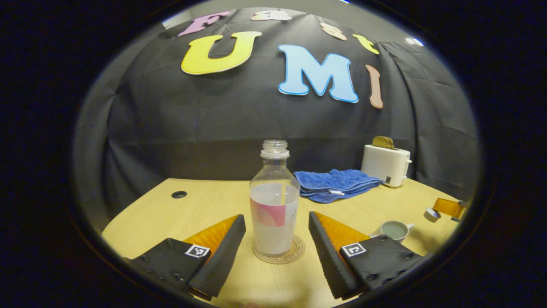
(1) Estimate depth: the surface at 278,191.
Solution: 14 cm
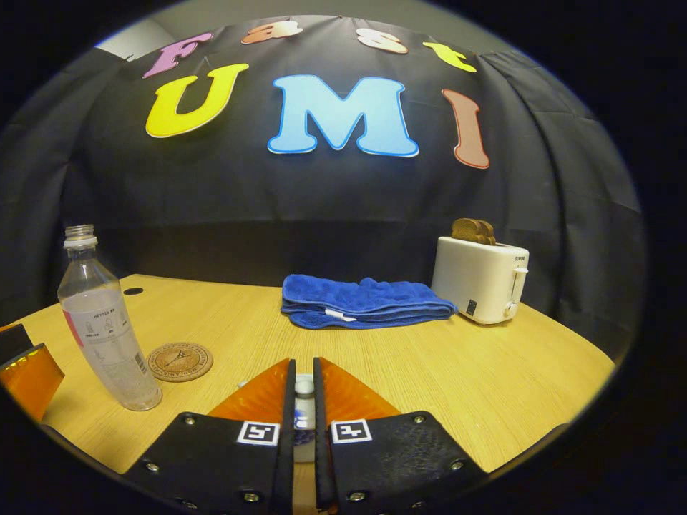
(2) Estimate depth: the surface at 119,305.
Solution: 11 cm
